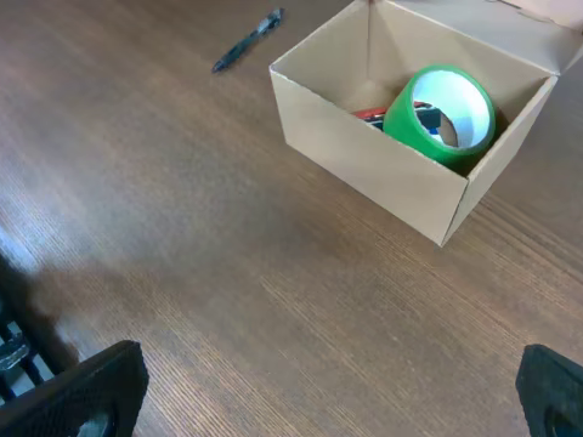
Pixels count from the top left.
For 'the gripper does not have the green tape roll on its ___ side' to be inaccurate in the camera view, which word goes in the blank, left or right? Right.
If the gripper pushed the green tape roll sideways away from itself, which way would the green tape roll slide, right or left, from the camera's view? Right.
